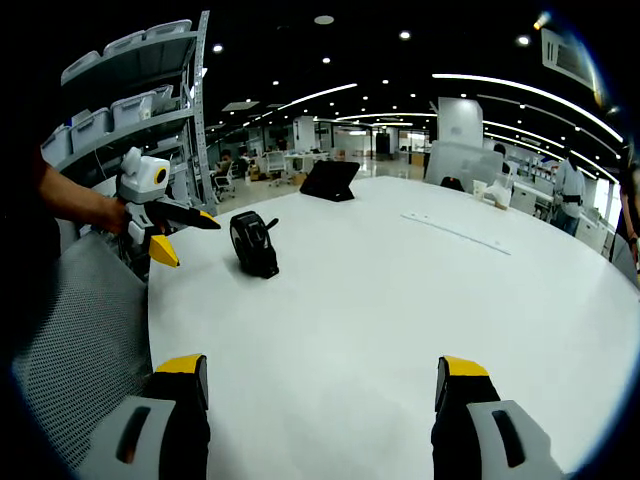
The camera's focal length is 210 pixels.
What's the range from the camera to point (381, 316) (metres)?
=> Its depth is about 0.226m.
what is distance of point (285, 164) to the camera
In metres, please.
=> I'd say 4.646m.
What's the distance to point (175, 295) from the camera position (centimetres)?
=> It's roughly 27.3cm from the lens.
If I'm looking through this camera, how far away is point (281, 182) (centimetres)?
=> 454.6cm.
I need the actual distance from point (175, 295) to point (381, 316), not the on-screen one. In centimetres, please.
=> About 30.4cm.
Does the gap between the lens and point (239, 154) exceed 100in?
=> Yes.
